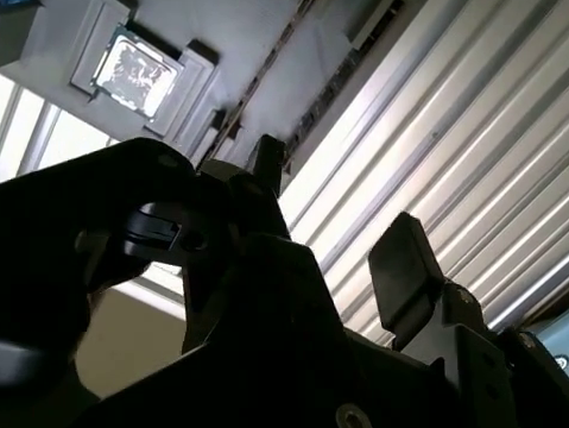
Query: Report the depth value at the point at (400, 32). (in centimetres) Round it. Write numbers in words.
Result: Twenty-four centimetres
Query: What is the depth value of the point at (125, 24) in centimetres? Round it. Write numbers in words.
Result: Twenty-four centimetres
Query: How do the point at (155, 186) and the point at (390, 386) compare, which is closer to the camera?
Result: The point at (390, 386)
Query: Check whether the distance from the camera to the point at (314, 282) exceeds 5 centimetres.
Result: Yes
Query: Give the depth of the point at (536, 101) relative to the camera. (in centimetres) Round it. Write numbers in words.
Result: Twenty-six centimetres
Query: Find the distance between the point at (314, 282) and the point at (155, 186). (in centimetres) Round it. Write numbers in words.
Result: Four centimetres
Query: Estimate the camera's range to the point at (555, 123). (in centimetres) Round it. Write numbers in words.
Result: Twenty-seven centimetres
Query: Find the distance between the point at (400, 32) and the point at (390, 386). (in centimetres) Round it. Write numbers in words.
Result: Twenty-one centimetres
